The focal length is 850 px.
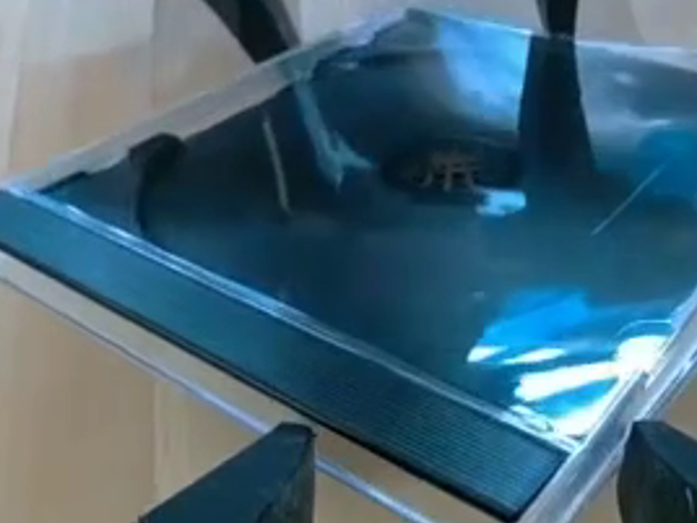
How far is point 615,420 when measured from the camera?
11.9 centimetres

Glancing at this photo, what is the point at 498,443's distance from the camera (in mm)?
115

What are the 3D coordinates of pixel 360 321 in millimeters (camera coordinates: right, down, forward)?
(2, 10, 137)

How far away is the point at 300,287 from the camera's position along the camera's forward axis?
0.145 meters

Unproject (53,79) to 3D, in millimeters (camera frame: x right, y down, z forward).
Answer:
(-94, -58, 274)

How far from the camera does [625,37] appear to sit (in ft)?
0.762

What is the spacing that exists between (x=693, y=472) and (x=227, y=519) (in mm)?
48

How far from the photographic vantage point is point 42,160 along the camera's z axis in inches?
10.15

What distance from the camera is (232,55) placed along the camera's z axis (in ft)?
0.858

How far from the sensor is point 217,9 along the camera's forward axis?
23.1 cm

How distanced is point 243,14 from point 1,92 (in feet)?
0.314

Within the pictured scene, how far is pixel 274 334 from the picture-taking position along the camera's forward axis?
0.135 metres

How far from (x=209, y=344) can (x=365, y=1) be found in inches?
6.18
